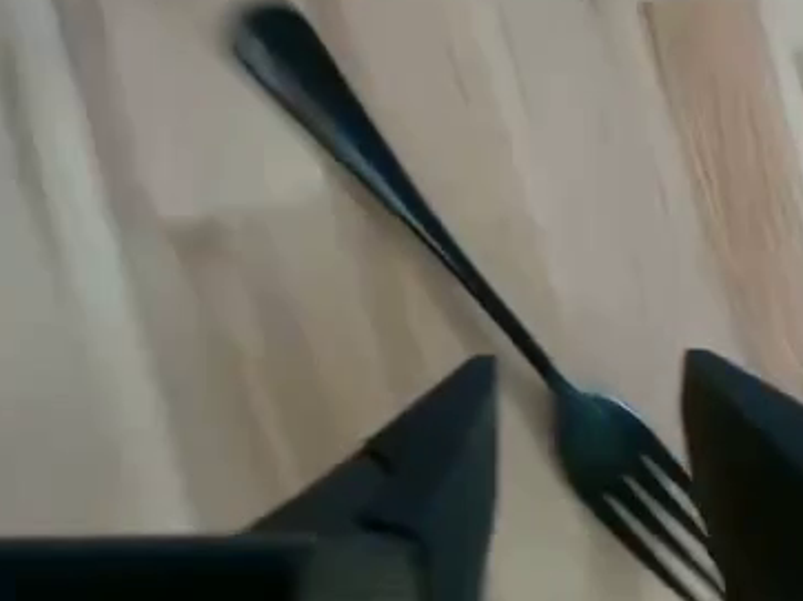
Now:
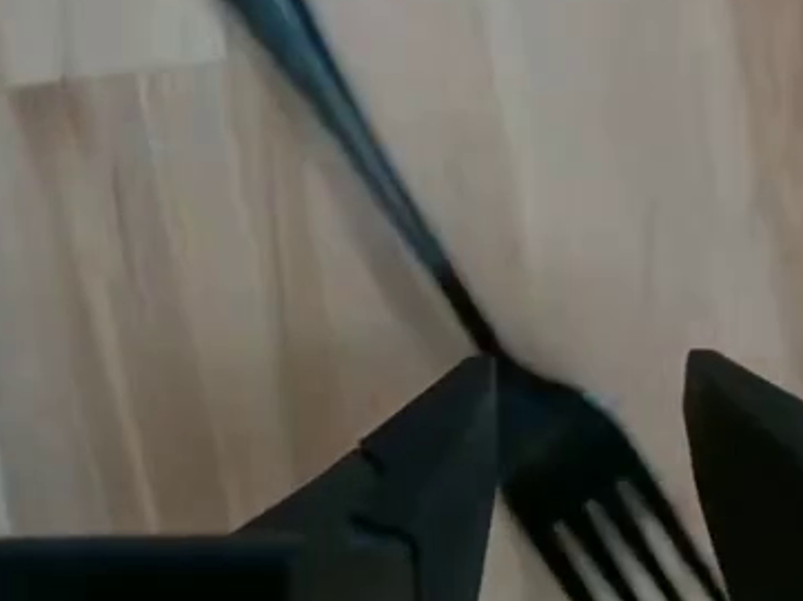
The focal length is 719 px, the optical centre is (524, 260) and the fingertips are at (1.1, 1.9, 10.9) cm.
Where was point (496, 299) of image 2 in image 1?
[546, 339]
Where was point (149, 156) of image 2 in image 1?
[280, 267]
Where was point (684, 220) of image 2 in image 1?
[660, 265]
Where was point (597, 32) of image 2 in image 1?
[585, 141]
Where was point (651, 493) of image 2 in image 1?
[667, 464]
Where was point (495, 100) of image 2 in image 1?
[525, 198]
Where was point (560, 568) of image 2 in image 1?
[615, 528]
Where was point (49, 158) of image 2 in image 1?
[200, 273]
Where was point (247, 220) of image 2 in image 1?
[358, 306]
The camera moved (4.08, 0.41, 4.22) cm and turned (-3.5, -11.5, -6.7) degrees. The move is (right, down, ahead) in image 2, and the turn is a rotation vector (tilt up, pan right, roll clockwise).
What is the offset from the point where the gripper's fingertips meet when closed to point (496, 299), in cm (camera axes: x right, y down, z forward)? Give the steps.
In image 1: (546, 339)
Lens distortion: small
With the camera's turn undone = (546, 339) rotated by (3.5, 11.5, 6.7) degrees = (685, 307)
Shift in x = 685 - 496 = 189 px
Pixels from centre = 685 - 524 = 161 px
Depth = (focal length · move right - pixels from centre · move ahead) / shift = (719 · 4.08 - 161 · 4.22) / 189 = (2933.52 - 679.42) / 189 = 2254.1 / 189 = 11.9 cm
Right of the camera = (x - centre x) · depth / focal length = (496 - 524) · 11.9 / 719 = -0.5 cm
Down from the camera = (y - centre y) · depth / focal length = (299 - 260) · 11.9 / 719 = 0.6 cm
Offset = (right, down, depth) - fingertips = (-0.5, 0.6, 11.9) - (1.1, 1.9, 10.9) = (-1.6, -1.3, 1.0) cm
Between the fingers? maybe
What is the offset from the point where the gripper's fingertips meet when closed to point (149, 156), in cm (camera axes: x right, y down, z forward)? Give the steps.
In image 1: (280, 267)
Lens distortion: small
With the camera's turn undone = (280, 267) rotated by (3.5, 11.5, 6.7) degrees = (435, 205)
Shift in x = 435 - 149 = 286 px
Pixels from centre = 435 - 524 = -89 px
Depth = (focal length · move right - pixels from centre · move ahead) / shift = (719 · 4.08 - (-89) · 4.22) / 286 = (2933.52 - (-375.58)) / 286 = 3309.1 / 286 = 11.6 cm
Right of the camera = (x - centre x) · depth / focal length = (149 - 524) · 11.6 / 719 = -6.1 cm
Down from the camera = (y - centre y) · depth / focal length = (156 - 260) · 11.6 / 719 = -1.7 cm
Offset = (right, down, depth) - fingertips = (-6.1, -1.7, 11.6) - (1.1, 1.9, 10.9) = (-7.2, -3.6, 0.7) cm
Between the fingers? no
